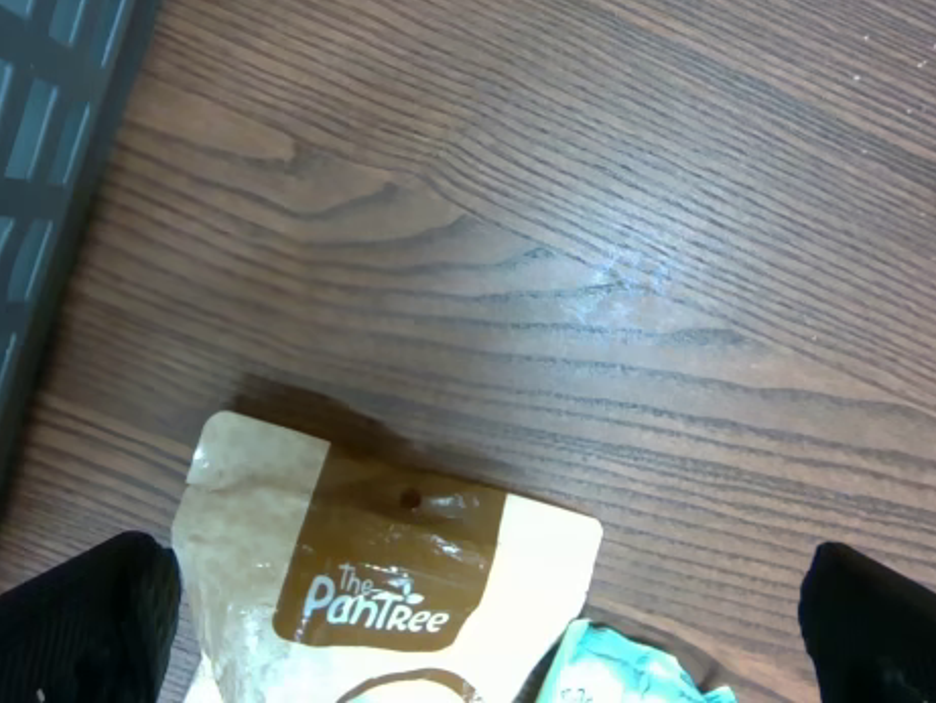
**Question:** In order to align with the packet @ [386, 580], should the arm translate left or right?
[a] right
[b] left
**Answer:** [b]

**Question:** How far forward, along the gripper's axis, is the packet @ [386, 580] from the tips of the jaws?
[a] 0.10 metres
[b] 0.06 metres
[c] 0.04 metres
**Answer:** [a]

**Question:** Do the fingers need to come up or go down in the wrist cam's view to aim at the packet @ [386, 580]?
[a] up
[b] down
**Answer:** [b]

